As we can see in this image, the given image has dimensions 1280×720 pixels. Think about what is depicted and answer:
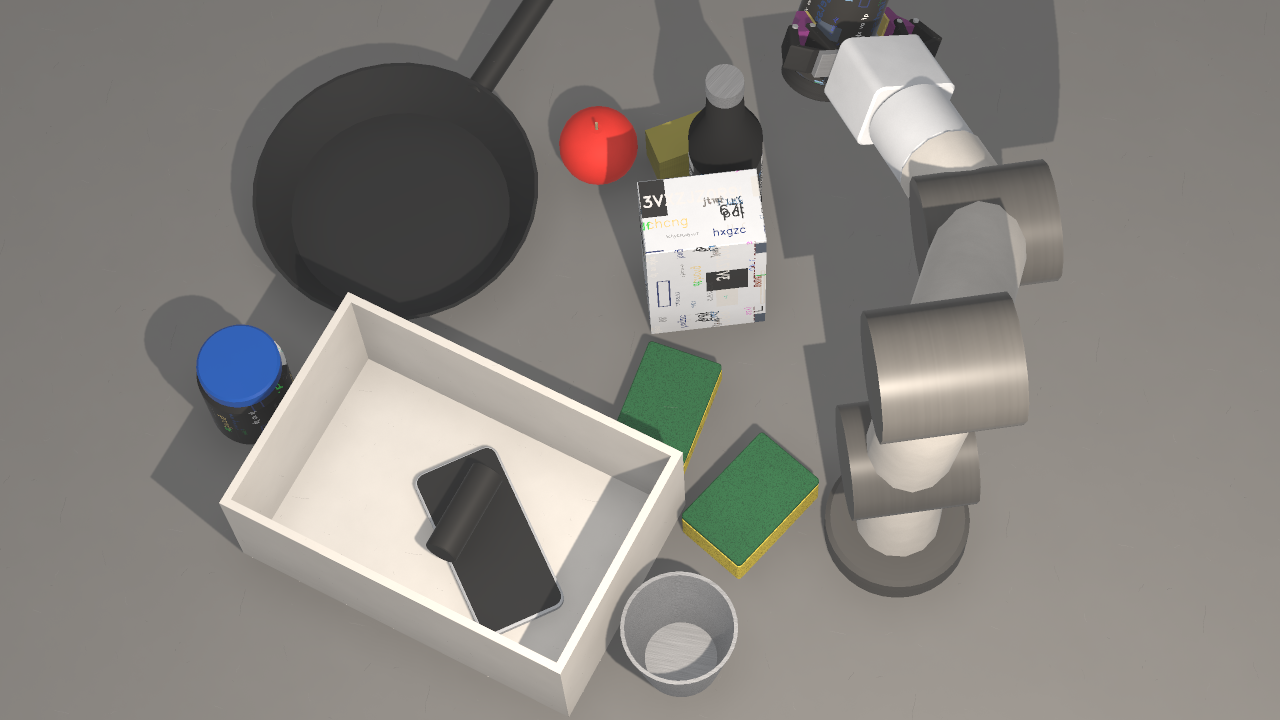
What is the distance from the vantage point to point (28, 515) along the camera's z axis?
236.4 centimetres

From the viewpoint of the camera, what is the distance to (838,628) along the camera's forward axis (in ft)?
7.564

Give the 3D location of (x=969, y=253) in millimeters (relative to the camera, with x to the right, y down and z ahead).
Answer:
(224, -72, 1964)

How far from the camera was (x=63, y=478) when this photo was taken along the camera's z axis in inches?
93.54

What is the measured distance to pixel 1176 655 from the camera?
2288 mm

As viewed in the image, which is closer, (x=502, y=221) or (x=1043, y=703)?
(x=1043, y=703)

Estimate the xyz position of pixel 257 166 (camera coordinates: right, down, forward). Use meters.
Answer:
(-0.321, -0.163, 2.430)

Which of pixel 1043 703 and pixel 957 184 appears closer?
pixel 957 184

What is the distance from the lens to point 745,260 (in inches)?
90.25

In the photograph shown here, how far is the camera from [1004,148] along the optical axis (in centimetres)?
246.4

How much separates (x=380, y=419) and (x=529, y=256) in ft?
0.625

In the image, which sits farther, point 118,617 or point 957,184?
point 118,617

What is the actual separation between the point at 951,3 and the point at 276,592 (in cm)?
77.6

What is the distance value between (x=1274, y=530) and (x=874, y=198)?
433mm

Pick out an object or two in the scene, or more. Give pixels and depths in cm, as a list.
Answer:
- sponge (750, 505): 230.6 cm
- cup (679, 632): 230.4 cm

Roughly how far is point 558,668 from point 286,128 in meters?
0.561

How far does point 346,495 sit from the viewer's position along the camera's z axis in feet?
7.740

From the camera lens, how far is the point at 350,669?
2305 millimetres
